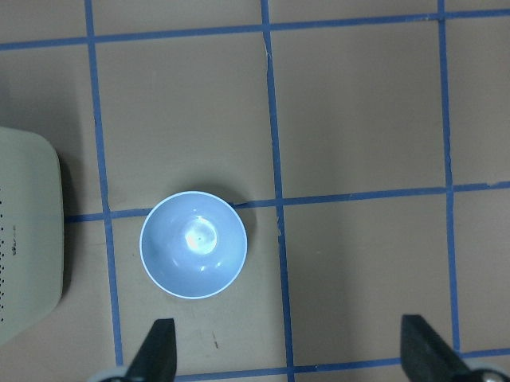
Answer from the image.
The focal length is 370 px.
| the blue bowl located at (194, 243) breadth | 0.136 meters |
